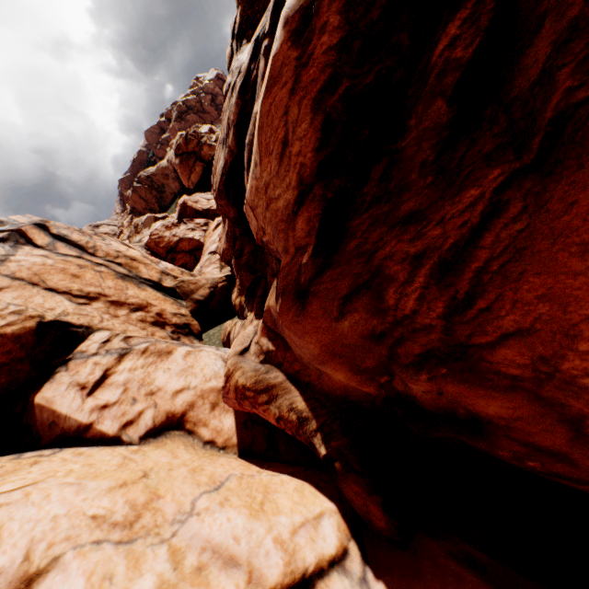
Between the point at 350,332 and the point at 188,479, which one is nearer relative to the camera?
the point at 350,332

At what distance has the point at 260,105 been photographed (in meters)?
5.46

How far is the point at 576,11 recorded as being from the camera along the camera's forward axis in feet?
10.3

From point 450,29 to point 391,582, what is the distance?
29.0 ft

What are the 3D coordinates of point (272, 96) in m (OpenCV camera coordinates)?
(-0.37, -3.44, 5.11)

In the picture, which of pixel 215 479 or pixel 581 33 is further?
pixel 215 479

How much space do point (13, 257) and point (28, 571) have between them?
14.9 m

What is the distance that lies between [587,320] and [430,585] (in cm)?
500

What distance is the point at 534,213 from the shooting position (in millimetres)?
3623

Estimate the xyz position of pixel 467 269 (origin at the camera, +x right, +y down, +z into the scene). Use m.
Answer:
(2.37, -0.35, 4.04)

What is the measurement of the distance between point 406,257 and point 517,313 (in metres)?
1.59

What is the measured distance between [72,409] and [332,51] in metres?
13.1

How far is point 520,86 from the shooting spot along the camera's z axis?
3.69 meters

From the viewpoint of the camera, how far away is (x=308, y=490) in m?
6.90

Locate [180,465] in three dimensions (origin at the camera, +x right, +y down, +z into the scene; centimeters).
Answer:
(-313, 470, 810)

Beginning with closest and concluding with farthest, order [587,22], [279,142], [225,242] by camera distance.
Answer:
[587,22] < [279,142] < [225,242]

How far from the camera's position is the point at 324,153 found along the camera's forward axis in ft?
16.9

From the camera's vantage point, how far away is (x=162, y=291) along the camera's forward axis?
20141 mm

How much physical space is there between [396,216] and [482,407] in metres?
3.21

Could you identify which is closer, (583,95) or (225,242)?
(583,95)

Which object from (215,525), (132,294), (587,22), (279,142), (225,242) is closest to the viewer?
(587,22)

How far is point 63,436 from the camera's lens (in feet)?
34.0

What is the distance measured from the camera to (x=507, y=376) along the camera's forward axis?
12.7 feet
